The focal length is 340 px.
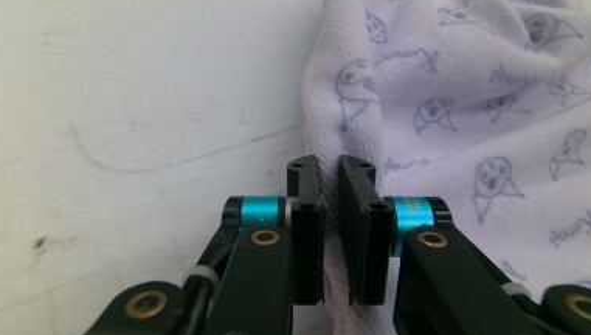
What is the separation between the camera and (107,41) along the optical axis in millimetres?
177

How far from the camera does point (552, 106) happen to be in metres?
0.172

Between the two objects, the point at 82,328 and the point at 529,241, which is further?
the point at 529,241

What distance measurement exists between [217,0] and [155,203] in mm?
147

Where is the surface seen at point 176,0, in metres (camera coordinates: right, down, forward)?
(-0.074, -0.103, 0.207)

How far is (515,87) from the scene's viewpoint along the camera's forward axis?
0.170m

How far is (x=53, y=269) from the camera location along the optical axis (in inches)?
4.32

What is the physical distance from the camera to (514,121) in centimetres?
16.6

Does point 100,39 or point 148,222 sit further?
point 100,39

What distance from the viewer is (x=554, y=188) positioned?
147 millimetres

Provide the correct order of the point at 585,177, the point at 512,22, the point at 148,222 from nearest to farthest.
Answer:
the point at 148,222
the point at 585,177
the point at 512,22

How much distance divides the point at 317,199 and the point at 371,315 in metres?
0.033

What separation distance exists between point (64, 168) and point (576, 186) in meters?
0.219

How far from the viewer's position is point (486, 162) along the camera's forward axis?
5.58 inches

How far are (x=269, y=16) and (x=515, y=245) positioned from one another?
181mm

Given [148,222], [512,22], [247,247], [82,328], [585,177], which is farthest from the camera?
[512,22]

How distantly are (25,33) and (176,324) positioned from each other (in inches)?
7.63

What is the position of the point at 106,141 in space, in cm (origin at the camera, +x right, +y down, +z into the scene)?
(-8.0, -1.1, 14.1)

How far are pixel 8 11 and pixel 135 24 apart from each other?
64 mm

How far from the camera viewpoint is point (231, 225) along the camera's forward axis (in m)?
0.080

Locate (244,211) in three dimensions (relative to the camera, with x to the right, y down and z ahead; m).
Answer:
(-0.012, 0.011, 0.082)

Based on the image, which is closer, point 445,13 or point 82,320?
point 82,320

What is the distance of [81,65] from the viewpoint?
16.4 centimetres
